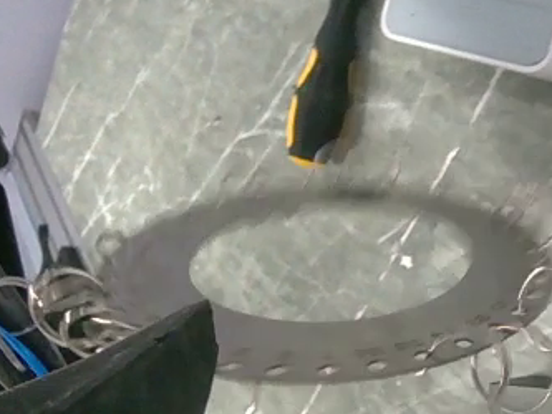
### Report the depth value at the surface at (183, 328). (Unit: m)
0.138 metres

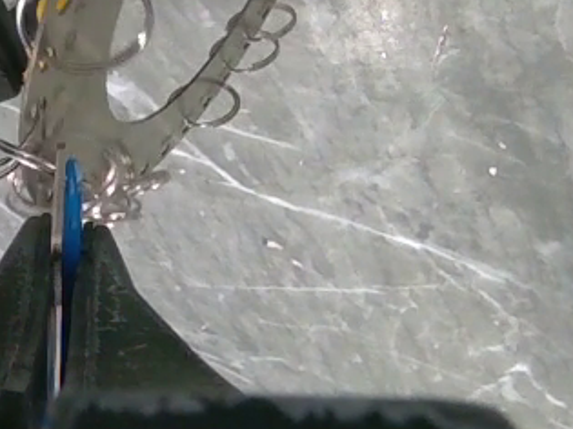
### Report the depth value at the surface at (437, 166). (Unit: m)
0.288 metres

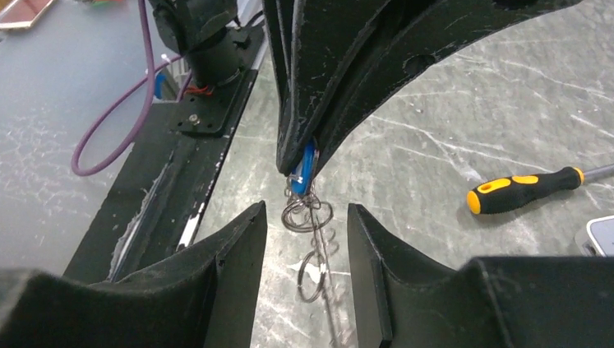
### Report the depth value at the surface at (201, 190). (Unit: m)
0.389 metres

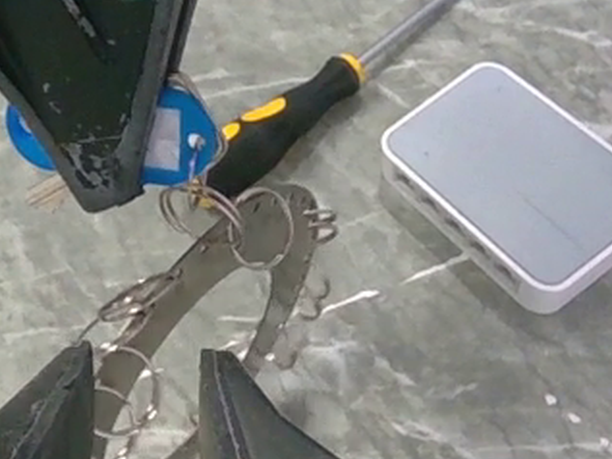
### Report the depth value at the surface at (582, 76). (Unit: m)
0.417 metres

